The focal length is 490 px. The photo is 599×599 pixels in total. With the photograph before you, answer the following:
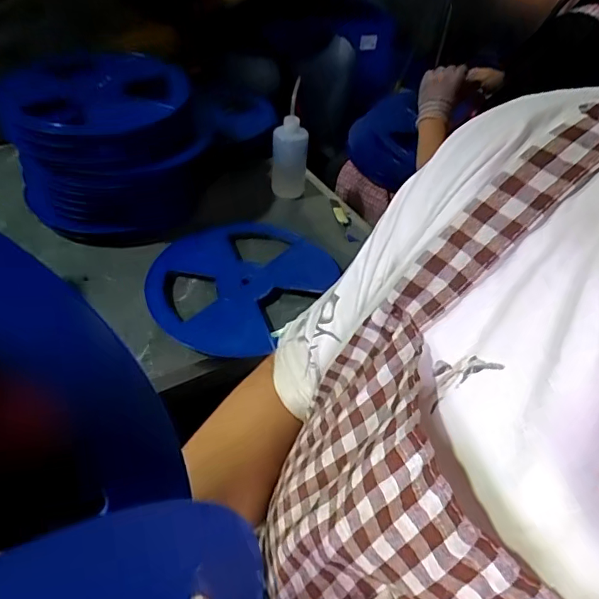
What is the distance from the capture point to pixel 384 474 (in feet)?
0.627

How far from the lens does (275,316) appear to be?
805 mm

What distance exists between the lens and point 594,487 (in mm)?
161

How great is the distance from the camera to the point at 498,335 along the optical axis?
19.7cm

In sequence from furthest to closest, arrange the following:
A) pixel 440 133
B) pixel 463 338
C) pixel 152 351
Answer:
pixel 440 133 → pixel 152 351 → pixel 463 338

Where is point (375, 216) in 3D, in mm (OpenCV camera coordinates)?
(173, -188, 1109)

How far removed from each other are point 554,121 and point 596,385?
116 mm

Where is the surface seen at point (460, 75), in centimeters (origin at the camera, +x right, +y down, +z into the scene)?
(32.4, -44.9, 98.4)

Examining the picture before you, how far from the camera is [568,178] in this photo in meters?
0.197

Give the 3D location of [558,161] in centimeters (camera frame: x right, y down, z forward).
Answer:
(10.7, -5.7, 20.2)

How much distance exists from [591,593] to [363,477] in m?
0.082

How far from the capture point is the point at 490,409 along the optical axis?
19.3 cm

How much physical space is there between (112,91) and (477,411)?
3.102 ft

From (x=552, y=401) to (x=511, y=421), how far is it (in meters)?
0.017

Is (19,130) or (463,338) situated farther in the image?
(19,130)

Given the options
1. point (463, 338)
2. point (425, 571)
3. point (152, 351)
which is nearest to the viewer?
point (425, 571)

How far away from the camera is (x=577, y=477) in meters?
0.165

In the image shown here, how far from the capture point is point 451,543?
6.47 inches

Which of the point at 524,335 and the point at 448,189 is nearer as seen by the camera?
the point at 524,335

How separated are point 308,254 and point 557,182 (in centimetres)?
71.9

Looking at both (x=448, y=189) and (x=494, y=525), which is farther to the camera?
(x=448, y=189)

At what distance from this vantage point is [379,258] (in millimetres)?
270
